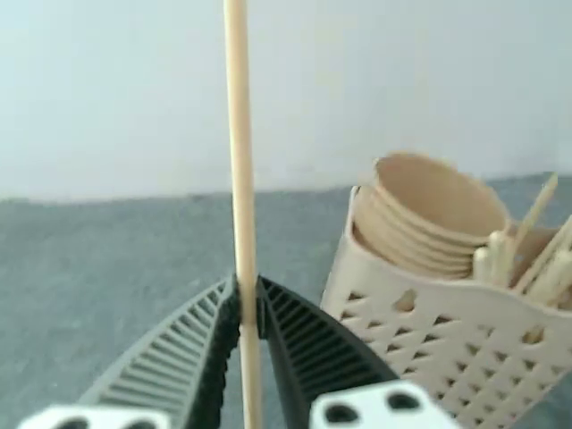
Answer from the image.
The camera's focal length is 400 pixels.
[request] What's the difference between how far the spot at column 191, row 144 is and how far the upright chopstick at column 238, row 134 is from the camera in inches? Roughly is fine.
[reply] 13
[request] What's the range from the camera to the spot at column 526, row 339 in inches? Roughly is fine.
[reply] 8
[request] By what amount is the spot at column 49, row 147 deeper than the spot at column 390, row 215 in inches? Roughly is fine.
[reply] 8
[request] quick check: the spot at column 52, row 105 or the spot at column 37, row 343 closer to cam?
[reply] spot at column 37, row 343
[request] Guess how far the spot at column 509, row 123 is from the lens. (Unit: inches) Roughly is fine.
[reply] 23
